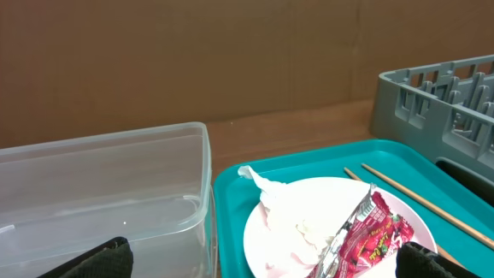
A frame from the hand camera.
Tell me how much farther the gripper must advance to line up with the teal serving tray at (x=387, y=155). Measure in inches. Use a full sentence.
Projected onto the approach axis, the distance from the fingertips to the teal serving tray comes to 12.6 in.
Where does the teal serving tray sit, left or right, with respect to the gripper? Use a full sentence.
The side of the gripper that the teal serving tray is on is the right.
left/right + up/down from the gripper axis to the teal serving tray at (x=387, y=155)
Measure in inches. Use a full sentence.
Aligning the claw with the teal serving tray at (x=387, y=155) in the gripper frame takes 7.5 in to the right and 4.7 in down.
